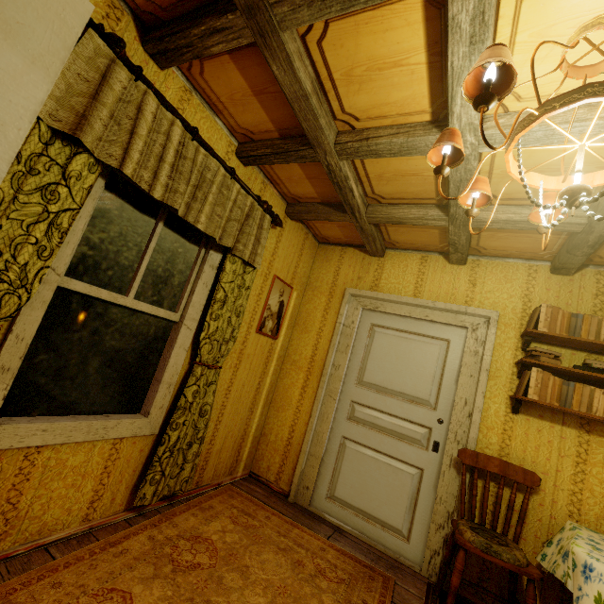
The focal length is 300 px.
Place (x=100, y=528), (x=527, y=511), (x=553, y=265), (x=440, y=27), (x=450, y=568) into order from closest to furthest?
(x=440, y=27), (x=100, y=528), (x=450, y=568), (x=527, y=511), (x=553, y=265)

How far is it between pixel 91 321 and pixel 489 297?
327 centimetres

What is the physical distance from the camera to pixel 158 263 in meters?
2.12

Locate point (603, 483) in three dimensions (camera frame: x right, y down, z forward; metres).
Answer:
(2.24, 1.35, 2.24)

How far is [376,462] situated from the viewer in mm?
2961

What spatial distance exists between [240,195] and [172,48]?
92cm

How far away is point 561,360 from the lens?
2.37 m

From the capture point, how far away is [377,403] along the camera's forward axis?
3113mm

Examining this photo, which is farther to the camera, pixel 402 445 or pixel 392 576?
pixel 402 445

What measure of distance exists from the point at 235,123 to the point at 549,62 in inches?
72.8

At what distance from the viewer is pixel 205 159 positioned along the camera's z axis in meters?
2.01

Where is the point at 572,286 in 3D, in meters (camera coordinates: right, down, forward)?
(2.39, -0.14, 2.67)

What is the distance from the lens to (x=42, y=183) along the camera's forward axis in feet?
4.41

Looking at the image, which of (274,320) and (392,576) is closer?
(392,576)

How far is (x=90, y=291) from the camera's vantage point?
174 cm

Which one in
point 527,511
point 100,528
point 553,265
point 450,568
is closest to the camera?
point 100,528

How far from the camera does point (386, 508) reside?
9.23ft

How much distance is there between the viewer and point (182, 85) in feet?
6.40

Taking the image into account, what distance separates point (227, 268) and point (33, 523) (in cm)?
188

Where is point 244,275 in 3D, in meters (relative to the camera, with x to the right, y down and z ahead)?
(-0.49, -0.23, 2.61)

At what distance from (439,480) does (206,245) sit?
9.32ft

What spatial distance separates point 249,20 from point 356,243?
2505 mm

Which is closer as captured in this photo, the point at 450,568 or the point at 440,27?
the point at 440,27
